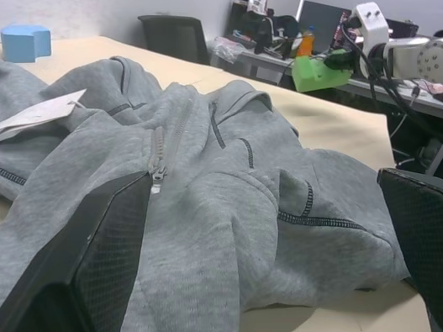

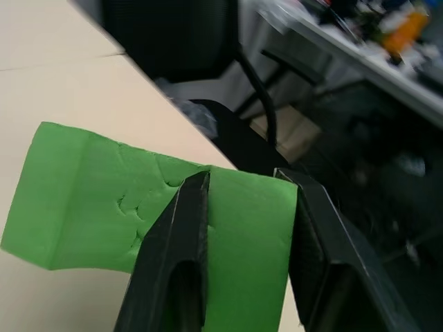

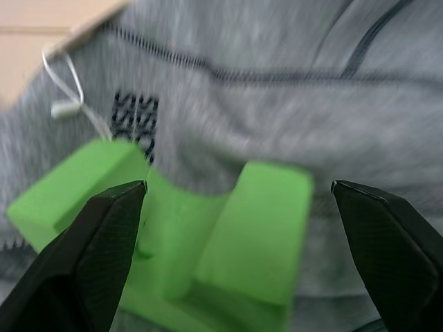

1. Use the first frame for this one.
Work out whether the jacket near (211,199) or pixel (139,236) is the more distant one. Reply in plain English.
My answer is the jacket near (211,199).
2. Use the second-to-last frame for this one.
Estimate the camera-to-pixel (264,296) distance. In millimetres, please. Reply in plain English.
It's about 72mm away.
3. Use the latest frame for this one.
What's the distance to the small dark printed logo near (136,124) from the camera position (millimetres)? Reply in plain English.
Around 138mm.
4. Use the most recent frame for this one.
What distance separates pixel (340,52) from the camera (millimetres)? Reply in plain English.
It's 119mm away.
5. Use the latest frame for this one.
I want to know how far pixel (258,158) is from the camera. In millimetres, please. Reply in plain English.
The depth is 111mm.
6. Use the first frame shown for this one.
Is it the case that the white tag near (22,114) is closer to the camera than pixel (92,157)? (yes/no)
No.
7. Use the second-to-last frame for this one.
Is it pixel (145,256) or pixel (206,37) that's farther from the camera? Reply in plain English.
pixel (206,37)
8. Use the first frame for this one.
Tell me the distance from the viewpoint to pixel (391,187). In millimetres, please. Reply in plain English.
Roughly 94mm.
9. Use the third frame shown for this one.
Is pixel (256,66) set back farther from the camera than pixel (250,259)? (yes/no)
Yes.
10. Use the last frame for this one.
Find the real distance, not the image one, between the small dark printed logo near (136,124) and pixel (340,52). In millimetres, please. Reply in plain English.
Around 101mm.
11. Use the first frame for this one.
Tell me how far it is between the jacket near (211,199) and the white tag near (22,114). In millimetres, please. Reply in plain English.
184mm or so.
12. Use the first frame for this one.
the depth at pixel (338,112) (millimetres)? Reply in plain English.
About 584mm from the camera.
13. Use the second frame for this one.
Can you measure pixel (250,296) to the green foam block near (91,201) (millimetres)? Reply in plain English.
Best guess: 59mm.
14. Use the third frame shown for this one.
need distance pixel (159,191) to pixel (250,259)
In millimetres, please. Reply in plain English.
approx 57mm
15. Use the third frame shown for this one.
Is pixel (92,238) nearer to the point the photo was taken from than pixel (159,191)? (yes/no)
Yes.
